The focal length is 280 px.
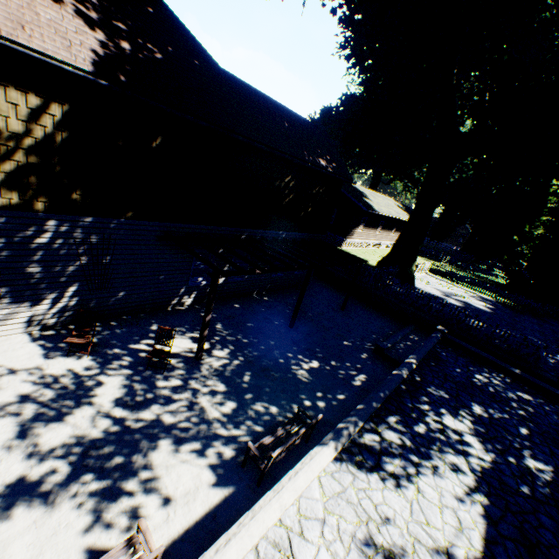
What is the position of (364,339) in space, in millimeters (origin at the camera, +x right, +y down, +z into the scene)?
(4123, 2897, 13531)

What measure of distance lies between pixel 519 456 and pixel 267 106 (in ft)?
50.1

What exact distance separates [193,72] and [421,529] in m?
13.6

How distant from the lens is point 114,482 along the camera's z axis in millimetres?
5207

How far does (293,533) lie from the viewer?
4371 millimetres

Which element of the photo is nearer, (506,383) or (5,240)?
(5,240)

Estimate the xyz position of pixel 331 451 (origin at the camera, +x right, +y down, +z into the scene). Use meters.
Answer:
(1.04, 3.43, 5.58)

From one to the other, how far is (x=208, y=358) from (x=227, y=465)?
3561 millimetres

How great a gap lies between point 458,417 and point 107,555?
8.83m

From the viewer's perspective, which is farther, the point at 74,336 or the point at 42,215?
the point at 74,336

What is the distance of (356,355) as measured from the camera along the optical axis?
39.0 ft

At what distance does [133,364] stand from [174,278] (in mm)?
3727

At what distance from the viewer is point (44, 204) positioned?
23.2ft

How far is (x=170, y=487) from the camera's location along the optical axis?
5383 mm

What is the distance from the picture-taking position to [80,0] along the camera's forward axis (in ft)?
23.9

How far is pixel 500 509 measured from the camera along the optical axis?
228 inches

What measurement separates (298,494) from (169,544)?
2.27 m

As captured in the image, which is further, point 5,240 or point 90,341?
point 90,341

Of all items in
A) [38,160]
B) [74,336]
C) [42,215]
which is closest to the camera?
[38,160]

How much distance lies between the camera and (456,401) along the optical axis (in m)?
8.99

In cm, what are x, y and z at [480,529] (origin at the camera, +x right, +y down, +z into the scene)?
(379, 471, 527)

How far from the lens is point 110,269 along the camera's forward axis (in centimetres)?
890

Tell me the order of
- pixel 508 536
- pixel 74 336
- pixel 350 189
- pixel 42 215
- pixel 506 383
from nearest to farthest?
pixel 508 536 < pixel 42 215 < pixel 74 336 < pixel 506 383 < pixel 350 189
